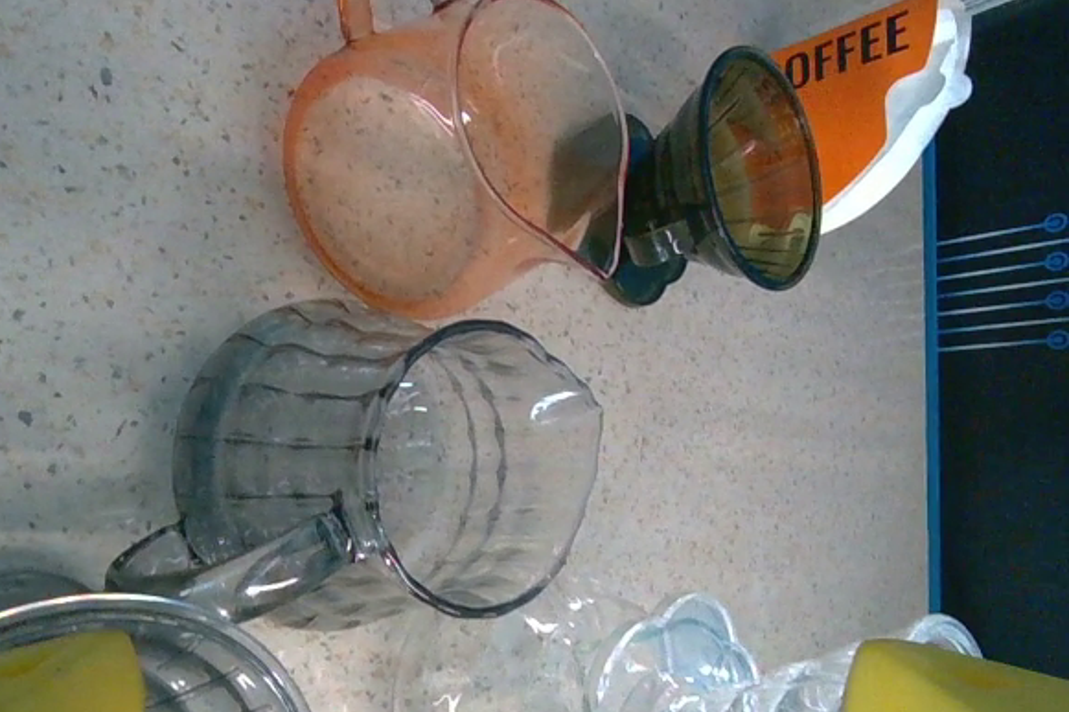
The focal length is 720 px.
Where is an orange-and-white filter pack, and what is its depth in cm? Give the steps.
Pixel: (876, 100)
Opposite edges: (854, 21), (912, 164)
Apparent size = √((912 − 854)² + (164 − 21)²) = 154 px
Real size ≈ 9.1 cm
Depth = focal length × real size / apparent size = 720 × 9.1 / 154 = 42.5 cm
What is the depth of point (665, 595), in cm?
39.1
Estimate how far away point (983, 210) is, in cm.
70.5
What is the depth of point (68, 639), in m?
0.09
